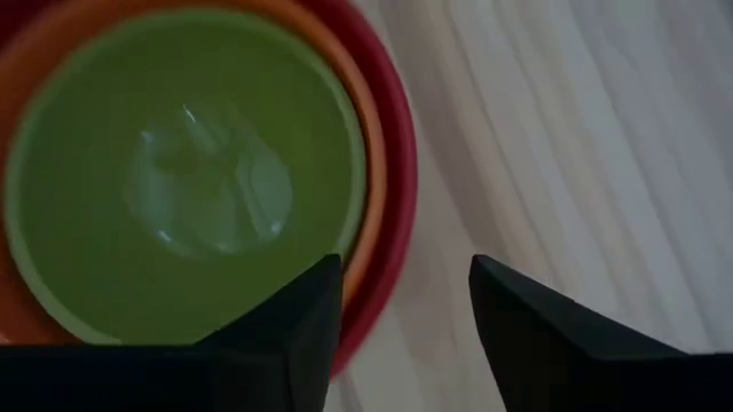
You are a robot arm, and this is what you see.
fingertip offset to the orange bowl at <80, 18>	16.8 cm left / 8.2 cm up / 12.9 cm forward.
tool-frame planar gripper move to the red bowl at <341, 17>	2.4 cm left / 7.9 cm up.
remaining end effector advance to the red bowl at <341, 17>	10.9 cm.
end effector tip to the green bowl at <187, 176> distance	18.5 cm.
